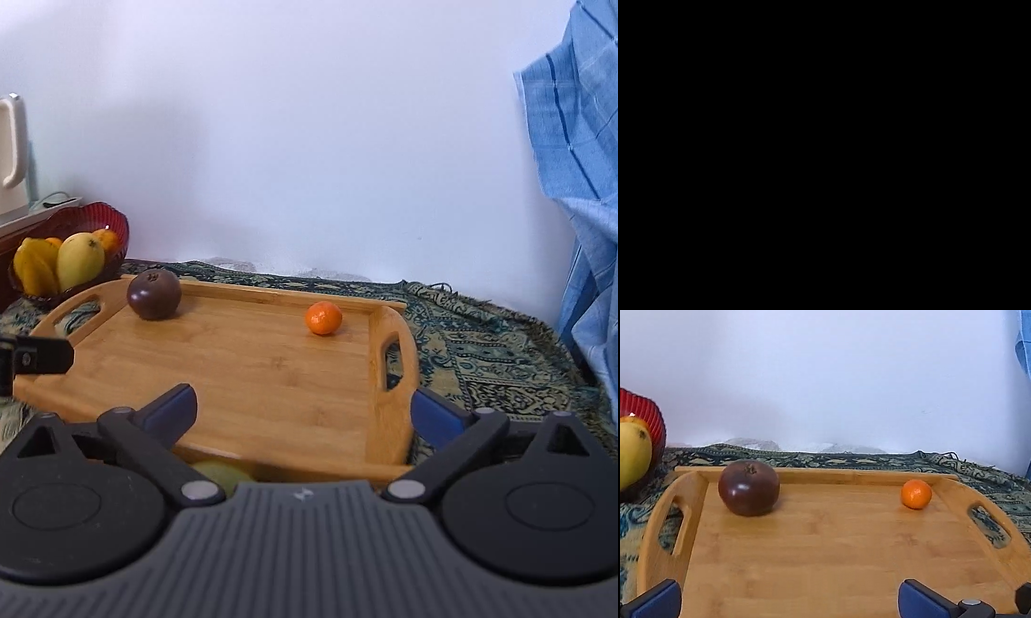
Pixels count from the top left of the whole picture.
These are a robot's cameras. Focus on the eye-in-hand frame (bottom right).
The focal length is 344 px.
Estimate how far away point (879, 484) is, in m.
0.44
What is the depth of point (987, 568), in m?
0.30
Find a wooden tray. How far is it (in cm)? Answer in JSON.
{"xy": [830, 576], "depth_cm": 28.7}
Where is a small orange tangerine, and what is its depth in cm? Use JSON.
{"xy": [916, 495], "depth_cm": 38.1}
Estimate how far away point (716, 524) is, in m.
0.34
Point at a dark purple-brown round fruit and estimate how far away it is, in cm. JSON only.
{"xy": [748, 487], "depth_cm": 34.3}
